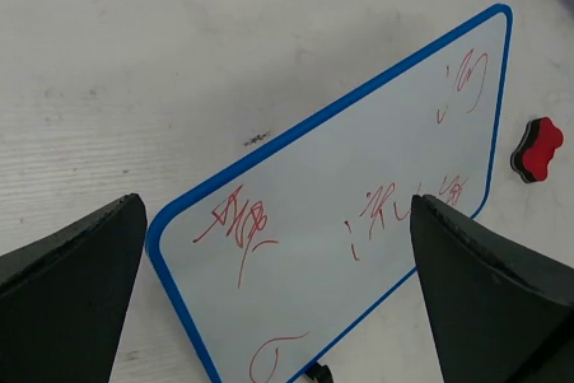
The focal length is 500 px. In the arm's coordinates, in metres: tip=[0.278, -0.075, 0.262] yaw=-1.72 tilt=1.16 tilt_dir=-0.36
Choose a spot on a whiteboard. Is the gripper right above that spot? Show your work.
Whiteboard: pixel (276, 255)
Going straight down, the gripper lands at: (195, 227)
Offset right in the image: about 0.058 m
Offset up in the image: about -0.012 m
Image right, in the arm's axes = (cos(yaw), sin(yaw)) = (cos(-1.72), sin(-1.72)) = (-0.149, -0.989)
Image up, in the arm's axes = (-sin(yaw), cos(yaw)) = (0.989, -0.149)
Move = offset right * image right + offset up * image up = 0.058 * (-0.149, -0.989) + (-0.012) * (0.989, -0.149) = (-0.021, -0.056) m
Goal = tip + move = (0.278, -0.075) + (-0.021, -0.056) = (0.257, -0.131) m
Distance to move = sqrt((-0.021)^2 + (-0.056)^2) = 0.060 m
Lined up (within 0.02 m)? 0.060 >= 0.02, so no
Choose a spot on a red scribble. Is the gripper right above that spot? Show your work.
Red scribble: pixel (265, 344)
Going straight down, the gripper lands at: (195, 227)
Offset right in the image: about 0.069 m
Offset up in the image: about -0.069 m
Image right, in the arm's axes = (cos(yaw), sin(yaw)) = (cos(-1.72), sin(-1.72)) = (-0.149, -0.989)
Image up, in the arm's axes = (-sin(yaw), cos(yaw)) = (0.989, -0.149)
Move = offset right * image right + offset up * image up = 0.069 * (-0.149, -0.989) + (-0.069) * (0.989, -0.149) = (-0.079, -0.058) m
Goal = tip + move = (0.278, -0.075) + (-0.079, -0.058) = (0.199, -0.133) m
Distance to move = sqrt((-0.079)^2 + (-0.058)^2) = 0.098 m
Lined up (within 0.02 m)? 0.098 >= 0.02, so no
